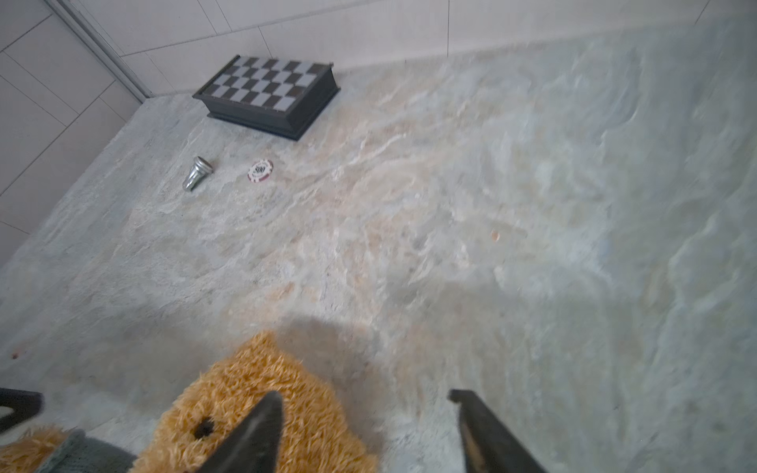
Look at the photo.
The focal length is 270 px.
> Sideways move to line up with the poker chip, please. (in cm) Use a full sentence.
To be in line with the poker chip, the fingertips should slide 15.3 cm left.
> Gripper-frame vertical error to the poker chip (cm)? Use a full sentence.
On the wrist cam picture, the poker chip is away from where the fingers aim, vertically, by 1.1 cm up.
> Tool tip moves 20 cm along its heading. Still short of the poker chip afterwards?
yes
